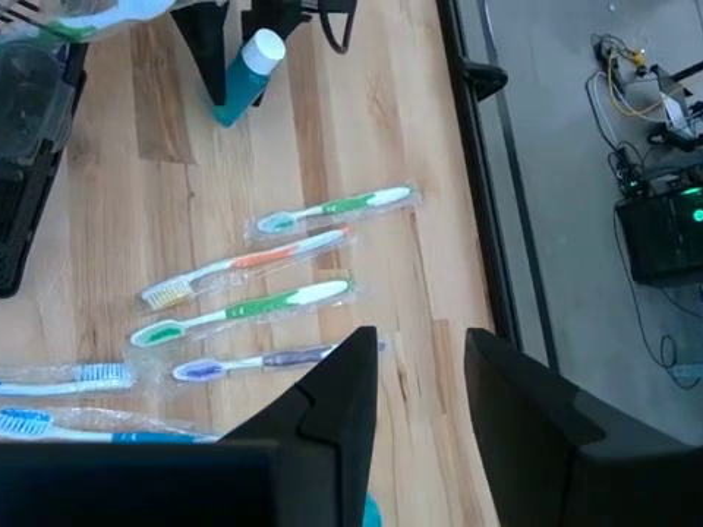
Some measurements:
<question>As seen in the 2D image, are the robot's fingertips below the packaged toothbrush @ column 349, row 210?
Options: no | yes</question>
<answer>yes</answer>
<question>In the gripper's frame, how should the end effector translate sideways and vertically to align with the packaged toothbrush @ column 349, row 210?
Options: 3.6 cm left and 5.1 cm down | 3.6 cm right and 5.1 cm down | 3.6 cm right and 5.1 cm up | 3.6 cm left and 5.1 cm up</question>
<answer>3.6 cm left and 5.1 cm down</answer>
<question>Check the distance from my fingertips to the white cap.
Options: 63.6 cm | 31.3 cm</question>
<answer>31.3 cm</answer>
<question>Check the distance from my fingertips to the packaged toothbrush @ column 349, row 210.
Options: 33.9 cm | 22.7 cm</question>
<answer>33.9 cm</answer>
